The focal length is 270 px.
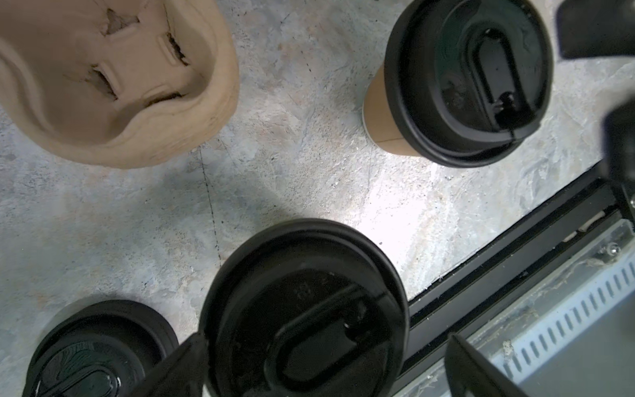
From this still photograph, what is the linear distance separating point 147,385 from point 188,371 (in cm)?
1.3

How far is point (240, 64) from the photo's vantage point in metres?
0.205

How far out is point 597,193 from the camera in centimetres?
25.7

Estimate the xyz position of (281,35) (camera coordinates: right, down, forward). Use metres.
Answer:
(-0.028, -0.119, 0.208)

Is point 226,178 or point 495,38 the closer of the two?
point 495,38

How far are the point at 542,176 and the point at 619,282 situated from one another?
13.6cm

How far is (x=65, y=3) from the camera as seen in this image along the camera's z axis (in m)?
0.142

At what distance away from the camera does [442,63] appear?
117mm

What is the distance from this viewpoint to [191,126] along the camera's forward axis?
139 mm

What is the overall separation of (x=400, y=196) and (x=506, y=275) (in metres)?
0.129

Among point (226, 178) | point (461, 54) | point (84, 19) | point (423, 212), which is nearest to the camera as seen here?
point (461, 54)

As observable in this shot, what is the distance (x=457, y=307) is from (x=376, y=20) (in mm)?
244

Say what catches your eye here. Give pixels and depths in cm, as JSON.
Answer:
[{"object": "black lid", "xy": [459, 74], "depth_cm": 11.8}]

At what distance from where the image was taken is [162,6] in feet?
0.536

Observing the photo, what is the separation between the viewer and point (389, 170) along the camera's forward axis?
8.94 inches

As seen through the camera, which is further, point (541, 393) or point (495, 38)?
point (541, 393)

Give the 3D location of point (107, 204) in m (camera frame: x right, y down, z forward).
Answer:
(-0.152, 0.004, 0.200)

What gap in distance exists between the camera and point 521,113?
0.123 meters
